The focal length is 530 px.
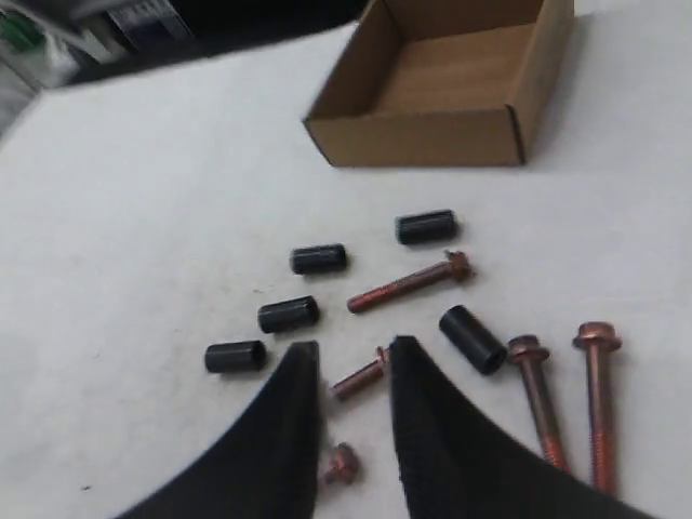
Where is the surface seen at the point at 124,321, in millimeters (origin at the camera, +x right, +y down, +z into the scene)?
(-172, 65, 412)

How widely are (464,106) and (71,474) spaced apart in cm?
37.3

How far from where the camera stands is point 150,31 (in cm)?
79.0

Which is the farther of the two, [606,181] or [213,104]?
[213,104]

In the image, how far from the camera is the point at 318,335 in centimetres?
33.3

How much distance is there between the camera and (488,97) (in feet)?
1.34

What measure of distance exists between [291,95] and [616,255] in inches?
13.83

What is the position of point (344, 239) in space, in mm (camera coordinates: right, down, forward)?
(-2, 2, 378)

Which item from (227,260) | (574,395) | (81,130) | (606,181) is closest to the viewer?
(574,395)

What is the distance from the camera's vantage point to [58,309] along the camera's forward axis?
0.46m

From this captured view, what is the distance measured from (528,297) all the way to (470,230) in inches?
2.44

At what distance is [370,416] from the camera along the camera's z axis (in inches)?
11.28

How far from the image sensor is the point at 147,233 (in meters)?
0.48

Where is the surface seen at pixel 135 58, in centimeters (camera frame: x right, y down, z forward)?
(-33.5, -28.1, 84.8)

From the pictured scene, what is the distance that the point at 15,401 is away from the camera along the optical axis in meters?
0.40

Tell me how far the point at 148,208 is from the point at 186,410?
23.4 cm

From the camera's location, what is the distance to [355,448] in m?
0.28

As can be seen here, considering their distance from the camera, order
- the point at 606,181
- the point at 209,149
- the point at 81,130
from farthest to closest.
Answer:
the point at 81,130 → the point at 209,149 → the point at 606,181

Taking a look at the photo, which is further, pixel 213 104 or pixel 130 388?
pixel 213 104

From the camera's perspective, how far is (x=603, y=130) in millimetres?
348

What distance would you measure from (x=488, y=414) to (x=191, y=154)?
395mm

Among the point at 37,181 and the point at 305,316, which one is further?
the point at 37,181

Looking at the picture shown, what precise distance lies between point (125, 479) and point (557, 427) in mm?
248
